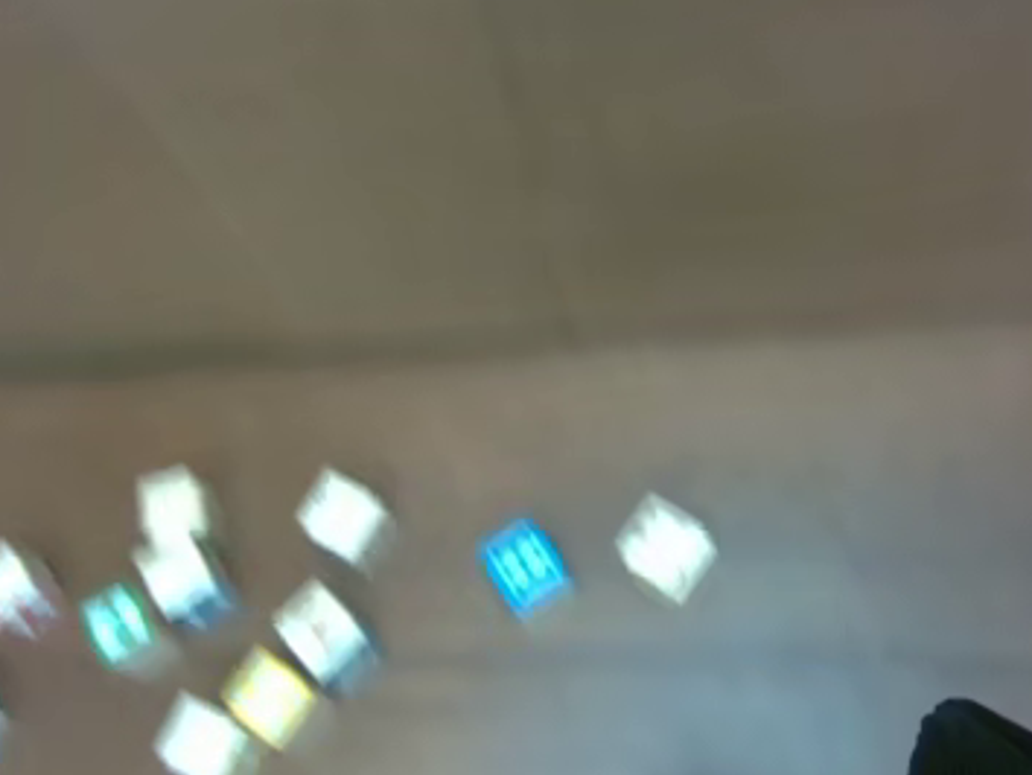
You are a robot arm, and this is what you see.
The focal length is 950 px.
Prompt: Someone meant to say 'the right one' of the white cube at pixel (666, 549) and the yellow cube at pixel (272, 697), as the camera sees them, but said 'the left one' by mistake. Which did they intend, the white cube at pixel (666, 549) or the yellow cube at pixel (272, 697)?
Response: the white cube

Prompt: In a left-to-right mirrored copy of this picture, which half holds the yellow cube at pixel (272, 697): left or right?
Response: right

Prompt: Would moving the white cube at pixel (666, 549) a bit to the right, as the camera sees it, bring it sideways closer to the pale printed cube at pixel (208, 750)?
Response: no

